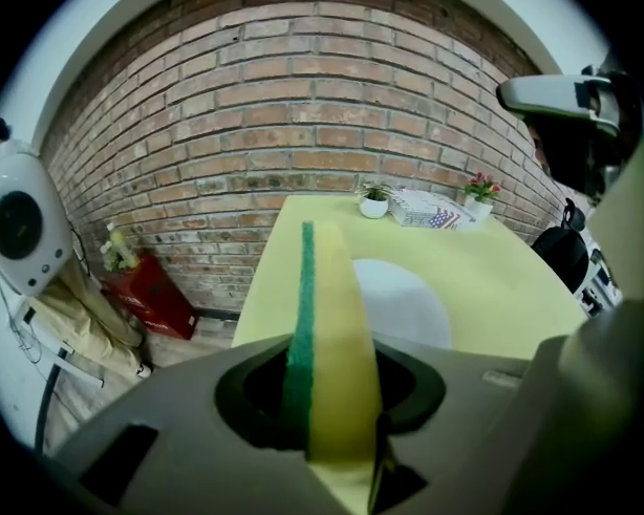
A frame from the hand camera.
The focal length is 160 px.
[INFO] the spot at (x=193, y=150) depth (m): 0.327
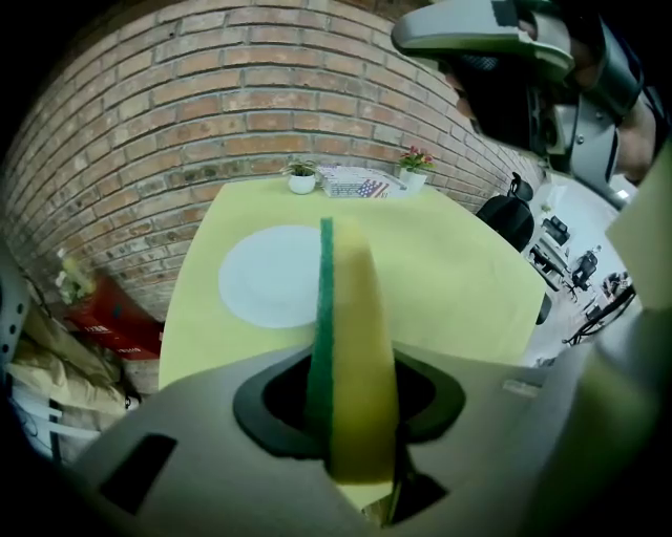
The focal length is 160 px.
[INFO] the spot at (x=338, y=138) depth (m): 0.400
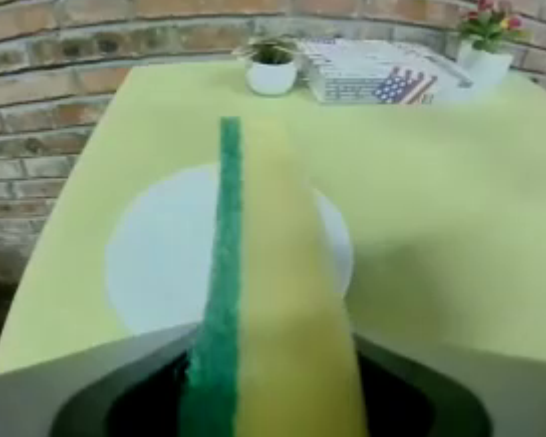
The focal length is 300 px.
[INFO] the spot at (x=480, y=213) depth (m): 0.239
